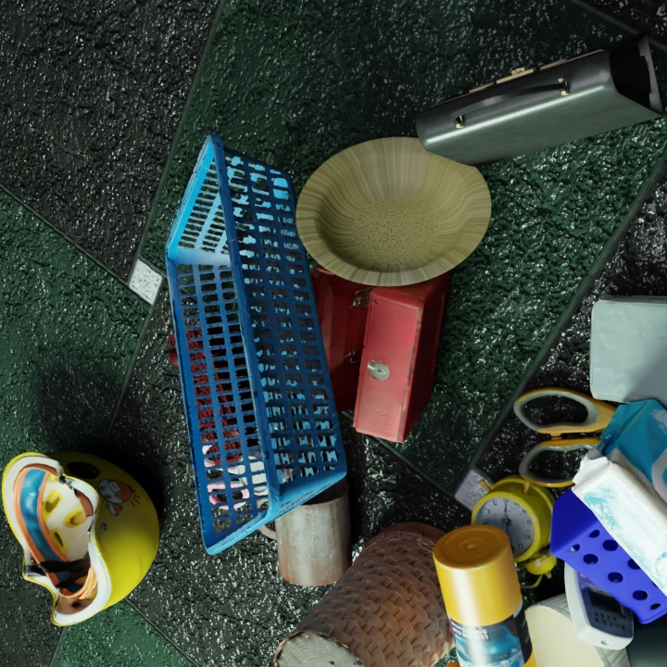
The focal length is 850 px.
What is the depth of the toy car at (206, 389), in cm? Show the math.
Edges: (187, 332), (238, 460)
Actual span parallel to the image plane ≈ 16.6 cm
Span in pixels = √((238 - 187)² + (460 - 332)²) = 138 px
Distance from the camera = focal length · actual span / span in pixels = 850 · 16.6 / 138 = 102.2 cm
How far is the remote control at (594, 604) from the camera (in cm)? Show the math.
Edges: (564, 586), (632, 639)
Actual span parallel to the image plane ≈ 8.3 cm
Span in pixels = √((632 - 564)² + (639 - 586)²) = 86 px
Distance from the camera = focal length · actual span / span in pixels = 850 · 8.3 / 86 = 82.0 cm
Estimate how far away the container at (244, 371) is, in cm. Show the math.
Edges: (217, 136), (270, 521)
Actual span parallel to the image plane ≈ 39.2 cm
Span in pixels = √((270 - 217)² + (521 - 136)²) = 389 px
Distance from the camera = focal length · actual span / span in pixels = 850 · 39.2 / 389 = 85.7 cm
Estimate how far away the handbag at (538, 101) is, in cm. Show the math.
Edges: (420, 141), (655, 73)
Actual span parallel to the image plane ≈ 20.0 cm
Span in pixels = √((655 - 420)² + (141 - 73)²) = 245 px
Distance from the camera = focal length · actual span / span in pixels = 850 · 20.0 / 245 = 69.4 cm
